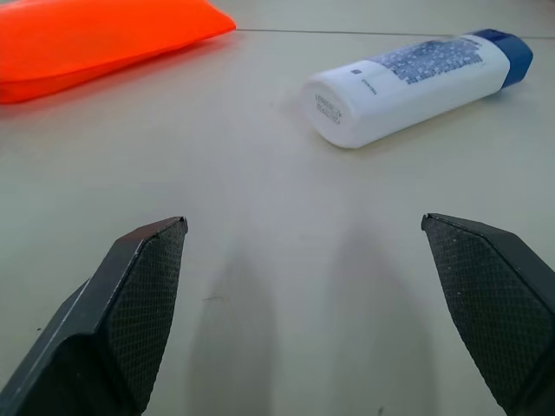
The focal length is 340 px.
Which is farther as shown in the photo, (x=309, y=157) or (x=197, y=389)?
(x=309, y=157)

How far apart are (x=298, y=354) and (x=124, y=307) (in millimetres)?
61

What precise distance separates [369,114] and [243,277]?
9.6 cm

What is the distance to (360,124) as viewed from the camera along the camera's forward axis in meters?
0.162

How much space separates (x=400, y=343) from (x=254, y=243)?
0.201ft

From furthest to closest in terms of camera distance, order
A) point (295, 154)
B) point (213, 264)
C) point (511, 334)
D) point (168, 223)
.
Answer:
point (295, 154), point (213, 264), point (168, 223), point (511, 334)

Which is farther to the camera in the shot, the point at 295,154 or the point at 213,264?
the point at 295,154

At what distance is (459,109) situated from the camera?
0.205 m

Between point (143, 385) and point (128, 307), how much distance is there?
16 millimetres

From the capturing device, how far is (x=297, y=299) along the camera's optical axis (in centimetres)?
11.7

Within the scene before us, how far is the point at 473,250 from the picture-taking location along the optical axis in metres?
0.077

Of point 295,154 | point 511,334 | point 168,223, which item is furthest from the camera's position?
point 295,154

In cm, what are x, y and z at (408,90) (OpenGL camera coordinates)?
(6.6, 5.7, -16.8)

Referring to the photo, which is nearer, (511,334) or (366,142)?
(511,334)

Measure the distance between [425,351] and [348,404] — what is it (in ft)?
0.091

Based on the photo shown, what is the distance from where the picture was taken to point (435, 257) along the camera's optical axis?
9.5 centimetres

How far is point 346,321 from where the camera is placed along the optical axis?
0.362 feet

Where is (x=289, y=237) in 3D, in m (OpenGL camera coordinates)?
(0.006, -0.012, -0.136)

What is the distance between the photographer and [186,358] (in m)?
0.104

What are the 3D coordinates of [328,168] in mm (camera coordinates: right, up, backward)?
(26, 19, -167)

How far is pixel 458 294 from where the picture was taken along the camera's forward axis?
0.083 meters

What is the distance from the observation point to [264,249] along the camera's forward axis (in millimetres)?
132

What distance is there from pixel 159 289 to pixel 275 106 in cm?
15.9
